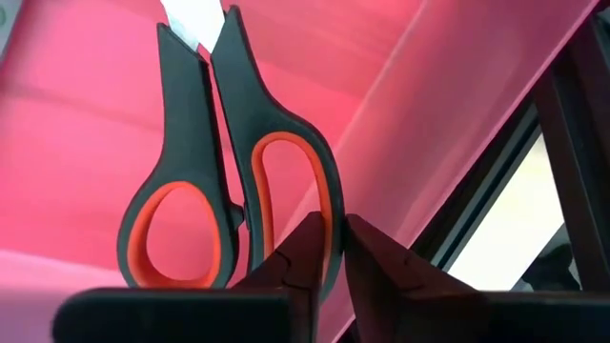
the black scissors seen at (261,123) lateral offset relative to the gripper: Left 23 millimeters.
the black scissors seen at (261,123) vertical displacement from gripper boresight, wrist camera: Up 38 millimeters.
